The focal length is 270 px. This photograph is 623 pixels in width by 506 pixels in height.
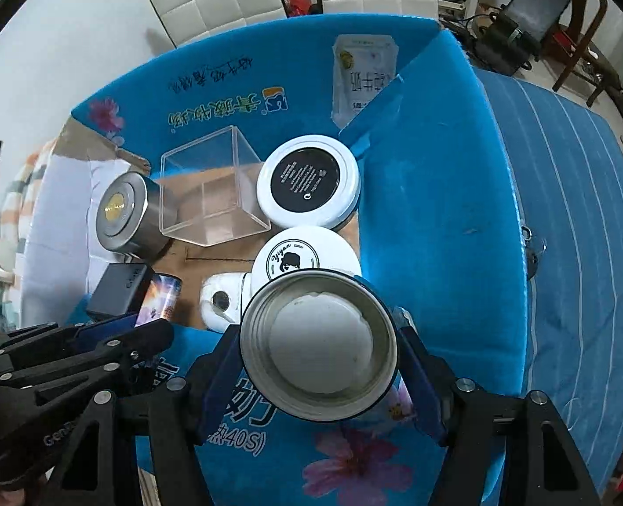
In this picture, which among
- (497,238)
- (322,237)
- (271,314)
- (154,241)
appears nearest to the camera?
(497,238)

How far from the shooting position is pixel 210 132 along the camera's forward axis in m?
0.195

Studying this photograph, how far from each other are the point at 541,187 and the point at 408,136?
15.7 cm

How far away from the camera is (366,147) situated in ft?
0.609

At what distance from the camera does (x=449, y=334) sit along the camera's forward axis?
102mm

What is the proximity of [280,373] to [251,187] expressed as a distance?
125 mm

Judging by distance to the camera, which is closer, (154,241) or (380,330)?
(380,330)

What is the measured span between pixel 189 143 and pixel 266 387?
0.163 m

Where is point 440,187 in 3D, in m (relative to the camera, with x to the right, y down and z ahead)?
(0.061, -0.031, 0.116)

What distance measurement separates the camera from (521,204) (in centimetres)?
17.6

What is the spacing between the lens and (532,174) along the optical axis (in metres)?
0.179

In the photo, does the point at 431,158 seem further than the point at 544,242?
No

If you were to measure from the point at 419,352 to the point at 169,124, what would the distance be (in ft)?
0.776

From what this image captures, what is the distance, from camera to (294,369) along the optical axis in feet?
0.323

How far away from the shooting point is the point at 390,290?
0.497 ft

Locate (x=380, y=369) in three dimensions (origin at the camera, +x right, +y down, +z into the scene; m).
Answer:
(0.026, 0.043, 0.093)

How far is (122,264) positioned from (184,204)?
7.8 centimetres

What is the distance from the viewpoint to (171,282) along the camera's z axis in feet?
0.496

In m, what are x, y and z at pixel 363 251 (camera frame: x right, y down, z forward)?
(0.035, -0.001, 0.182)

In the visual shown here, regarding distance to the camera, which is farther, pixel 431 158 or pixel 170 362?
pixel 170 362

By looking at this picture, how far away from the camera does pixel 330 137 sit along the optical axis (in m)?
0.192

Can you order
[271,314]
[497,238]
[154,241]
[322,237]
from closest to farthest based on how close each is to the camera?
[497,238], [271,314], [322,237], [154,241]

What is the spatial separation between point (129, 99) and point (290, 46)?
14.1cm
